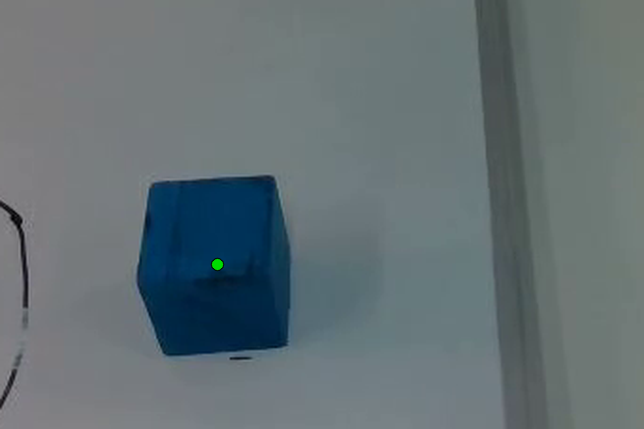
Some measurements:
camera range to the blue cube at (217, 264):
42 cm.
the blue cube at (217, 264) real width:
6 cm.
